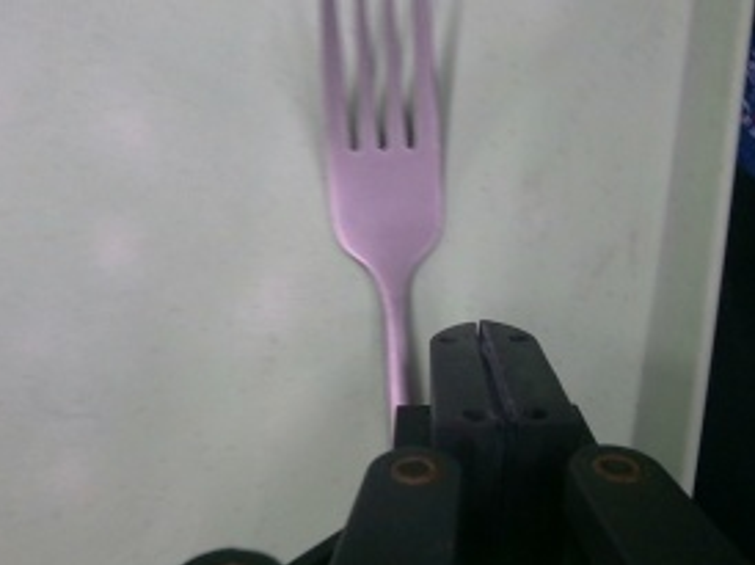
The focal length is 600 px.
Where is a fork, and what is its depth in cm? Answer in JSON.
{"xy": [384, 150], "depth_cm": 13.0}
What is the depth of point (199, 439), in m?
0.122
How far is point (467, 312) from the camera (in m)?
0.128
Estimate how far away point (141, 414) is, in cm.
12.2
